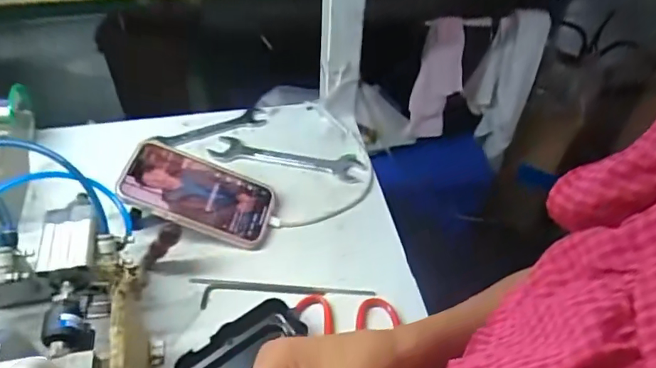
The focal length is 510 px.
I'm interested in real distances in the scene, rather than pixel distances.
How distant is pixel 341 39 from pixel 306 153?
14.0 cm

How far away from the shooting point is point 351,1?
22.42 inches

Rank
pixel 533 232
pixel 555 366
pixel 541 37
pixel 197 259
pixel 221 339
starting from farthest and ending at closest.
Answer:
1. pixel 533 232
2. pixel 541 37
3. pixel 197 259
4. pixel 221 339
5. pixel 555 366

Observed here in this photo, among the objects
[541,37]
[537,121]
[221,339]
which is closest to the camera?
[221,339]

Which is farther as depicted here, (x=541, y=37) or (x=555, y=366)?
(x=541, y=37)

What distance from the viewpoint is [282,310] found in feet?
1.48

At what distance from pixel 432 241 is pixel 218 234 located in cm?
78.1

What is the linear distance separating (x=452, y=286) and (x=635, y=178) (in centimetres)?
101.7

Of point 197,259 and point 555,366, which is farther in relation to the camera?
point 197,259

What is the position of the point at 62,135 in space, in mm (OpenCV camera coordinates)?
(-322, -59, 618)

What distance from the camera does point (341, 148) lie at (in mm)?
623

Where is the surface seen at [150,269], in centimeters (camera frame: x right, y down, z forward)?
(-17.4, 8.4, 49.7)

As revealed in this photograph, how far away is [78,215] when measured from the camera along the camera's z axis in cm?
41.1

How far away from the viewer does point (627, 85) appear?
1259 millimetres

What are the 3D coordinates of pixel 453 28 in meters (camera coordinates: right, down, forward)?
(0.230, -0.285, 0.931)

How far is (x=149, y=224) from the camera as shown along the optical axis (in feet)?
1.75

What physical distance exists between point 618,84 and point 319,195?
104.3cm

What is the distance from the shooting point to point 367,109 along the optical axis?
1069 millimetres

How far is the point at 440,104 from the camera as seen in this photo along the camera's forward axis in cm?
102.4

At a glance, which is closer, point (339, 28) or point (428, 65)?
point (339, 28)

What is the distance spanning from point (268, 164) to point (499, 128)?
2.175 feet

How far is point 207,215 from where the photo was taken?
511 millimetres

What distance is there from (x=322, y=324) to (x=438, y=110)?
0.68m
